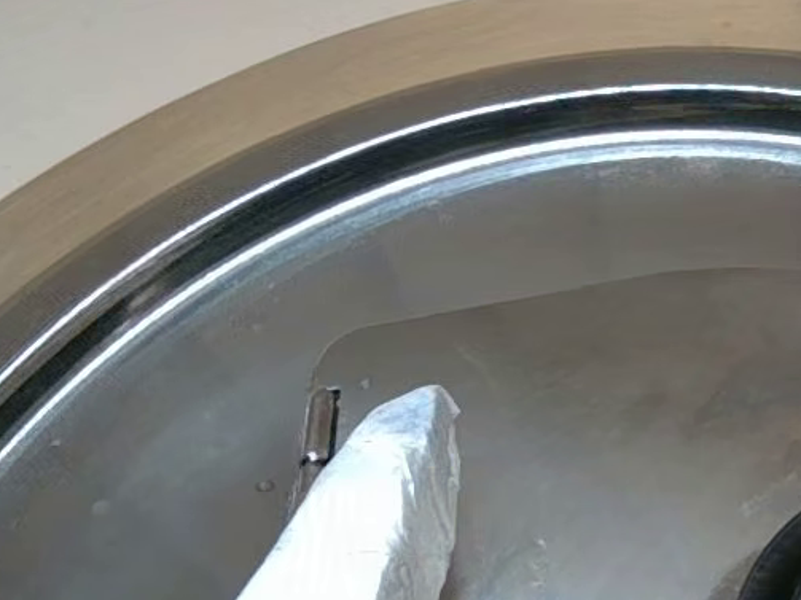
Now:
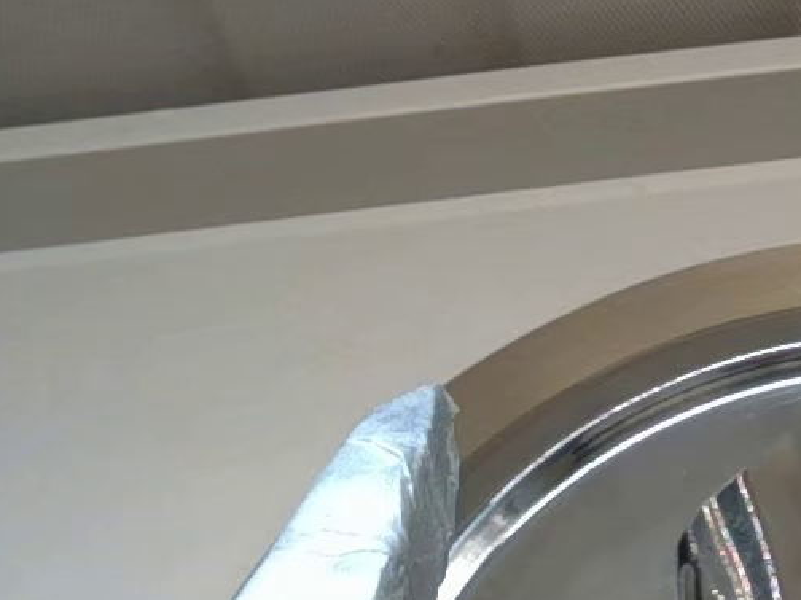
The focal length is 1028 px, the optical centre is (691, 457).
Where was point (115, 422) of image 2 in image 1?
out of view
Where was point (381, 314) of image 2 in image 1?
out of view
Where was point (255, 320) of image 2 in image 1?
out of view
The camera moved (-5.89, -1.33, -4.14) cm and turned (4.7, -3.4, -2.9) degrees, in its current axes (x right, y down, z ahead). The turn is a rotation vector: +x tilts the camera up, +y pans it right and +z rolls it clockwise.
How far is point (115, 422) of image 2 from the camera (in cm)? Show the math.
In image 1: out of view, so can't triangulate
Depth by eye ~ 22.0 cm
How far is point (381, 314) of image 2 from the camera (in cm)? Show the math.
In image 1: out of view, so can't triangulate
Depth by eye ~ 23.4 cm
